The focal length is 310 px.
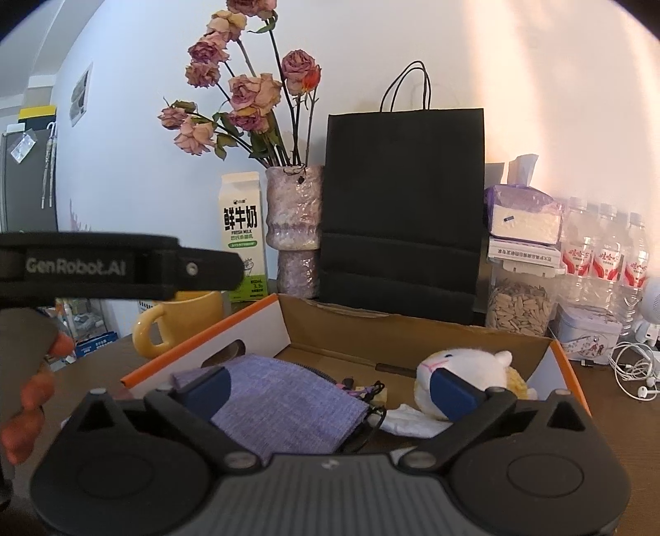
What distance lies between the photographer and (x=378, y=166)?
0.426 metres

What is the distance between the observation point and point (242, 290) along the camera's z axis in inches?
21.62

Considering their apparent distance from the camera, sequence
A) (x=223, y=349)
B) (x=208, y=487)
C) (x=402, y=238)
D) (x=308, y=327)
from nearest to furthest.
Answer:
(x=208, y=487) → (x=223, y=349) → (x=308, y=327) → (x=402, y=238)

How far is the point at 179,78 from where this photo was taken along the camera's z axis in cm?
69.5

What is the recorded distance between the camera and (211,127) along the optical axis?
44.8 centimetres

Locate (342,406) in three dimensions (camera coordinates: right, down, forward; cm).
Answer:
(0.8, 8.4, 22.8)

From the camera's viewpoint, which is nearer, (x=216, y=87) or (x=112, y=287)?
(x=112, y=287)

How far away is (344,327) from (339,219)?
20.6 centimetres

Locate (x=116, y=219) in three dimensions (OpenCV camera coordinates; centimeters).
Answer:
(-95.1, -34.7, 108.5)

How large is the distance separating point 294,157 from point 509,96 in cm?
39.7

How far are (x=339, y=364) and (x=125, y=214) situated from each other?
118.5cm

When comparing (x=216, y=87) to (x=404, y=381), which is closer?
(x=404, y=381)

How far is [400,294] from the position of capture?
18.36 inches

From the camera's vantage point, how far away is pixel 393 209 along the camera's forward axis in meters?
0.435

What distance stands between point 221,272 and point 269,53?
707 millimetres

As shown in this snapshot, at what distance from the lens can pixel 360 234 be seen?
47.4 centimetres

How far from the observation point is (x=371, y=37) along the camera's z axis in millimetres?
440

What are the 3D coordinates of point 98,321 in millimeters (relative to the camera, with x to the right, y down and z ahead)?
(-1374, 139, 1428)

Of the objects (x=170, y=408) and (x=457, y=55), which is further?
(x=457, y=55)

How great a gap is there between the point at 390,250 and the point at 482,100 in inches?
12.72

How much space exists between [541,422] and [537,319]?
15.24 inches

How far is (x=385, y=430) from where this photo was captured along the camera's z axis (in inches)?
8.71

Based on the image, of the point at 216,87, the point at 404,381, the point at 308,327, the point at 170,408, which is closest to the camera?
the point at 170,408
